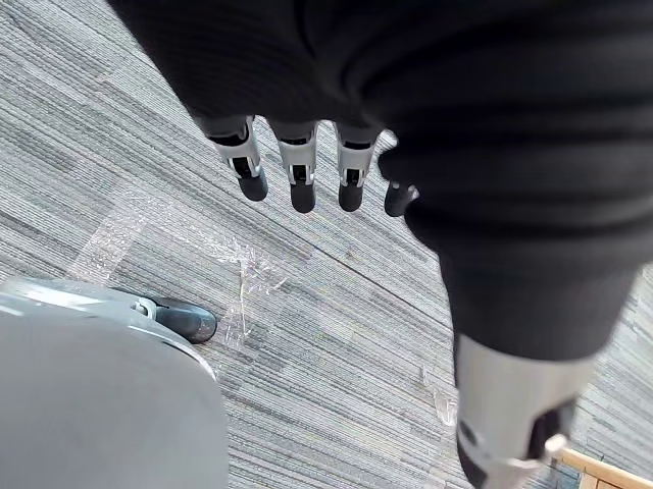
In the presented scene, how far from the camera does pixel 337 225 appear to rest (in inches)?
24.98

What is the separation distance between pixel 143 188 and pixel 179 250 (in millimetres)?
118

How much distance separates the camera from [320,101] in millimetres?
79

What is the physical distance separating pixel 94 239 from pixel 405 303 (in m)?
0.586

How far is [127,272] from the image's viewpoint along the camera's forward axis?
508 millimetres

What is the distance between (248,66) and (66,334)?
118 millimetres

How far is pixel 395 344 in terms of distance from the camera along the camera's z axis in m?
0.657

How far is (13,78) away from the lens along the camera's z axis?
1.558 ft

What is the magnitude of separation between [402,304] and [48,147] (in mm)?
690

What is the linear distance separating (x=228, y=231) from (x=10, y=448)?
0.490m

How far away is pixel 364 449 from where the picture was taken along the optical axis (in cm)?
61.7

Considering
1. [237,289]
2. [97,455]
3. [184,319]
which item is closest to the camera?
[97,455]

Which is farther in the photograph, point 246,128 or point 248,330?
point 248,330

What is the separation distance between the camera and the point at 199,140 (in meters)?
0.559

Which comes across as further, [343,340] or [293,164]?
[343,340]

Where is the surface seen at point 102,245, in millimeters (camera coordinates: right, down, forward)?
(-378, -19, 500)

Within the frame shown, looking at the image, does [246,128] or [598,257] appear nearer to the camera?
[598,257]

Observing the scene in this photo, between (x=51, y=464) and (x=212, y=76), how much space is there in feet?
0.425

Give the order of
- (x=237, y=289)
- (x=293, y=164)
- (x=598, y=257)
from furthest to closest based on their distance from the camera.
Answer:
(x=237, y=289), (x=293, y=164), (x=598, y=257)

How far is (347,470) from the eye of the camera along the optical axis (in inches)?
23.71

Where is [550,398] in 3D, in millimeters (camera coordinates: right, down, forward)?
(42, 28, 60)

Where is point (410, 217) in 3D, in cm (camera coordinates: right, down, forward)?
(1.8, -0.9, 7.2)

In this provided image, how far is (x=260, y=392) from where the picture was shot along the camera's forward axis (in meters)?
0.560
